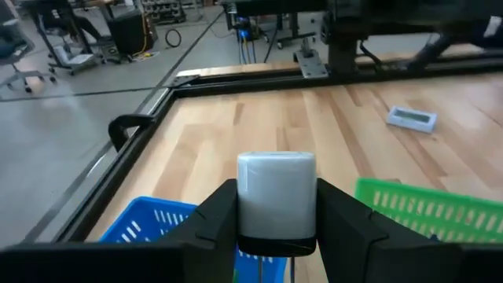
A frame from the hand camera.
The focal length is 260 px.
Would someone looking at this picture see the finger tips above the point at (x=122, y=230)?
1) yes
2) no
1
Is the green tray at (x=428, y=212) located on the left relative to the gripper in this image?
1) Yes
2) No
2
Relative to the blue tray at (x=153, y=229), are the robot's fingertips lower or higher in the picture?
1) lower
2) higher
2
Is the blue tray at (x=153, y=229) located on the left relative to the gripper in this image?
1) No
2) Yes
2
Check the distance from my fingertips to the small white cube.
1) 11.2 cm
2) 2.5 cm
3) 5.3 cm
2
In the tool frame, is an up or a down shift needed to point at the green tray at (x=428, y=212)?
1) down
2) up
1
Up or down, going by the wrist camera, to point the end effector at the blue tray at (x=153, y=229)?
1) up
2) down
2
